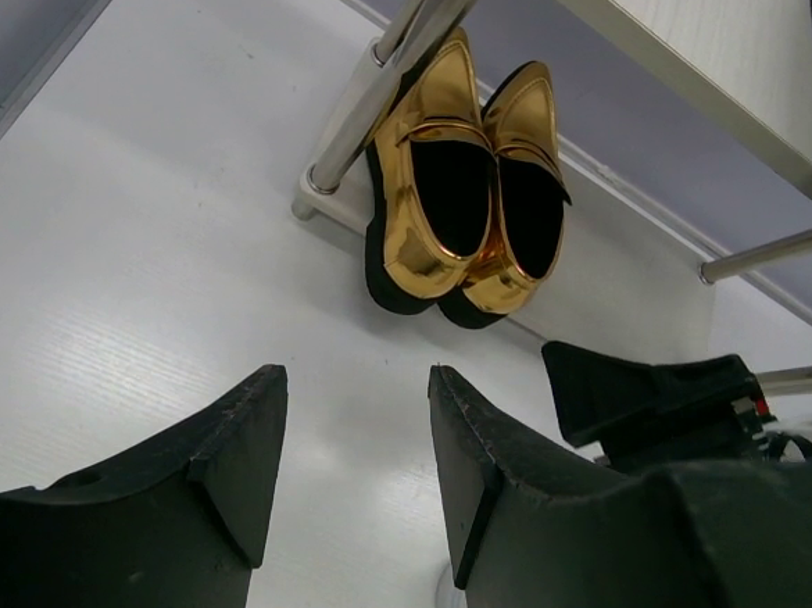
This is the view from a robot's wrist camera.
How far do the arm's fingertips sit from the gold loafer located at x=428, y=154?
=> Approximately 31.9 cm.
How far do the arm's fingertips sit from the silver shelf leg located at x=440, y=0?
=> Approximately 21.6 cm.
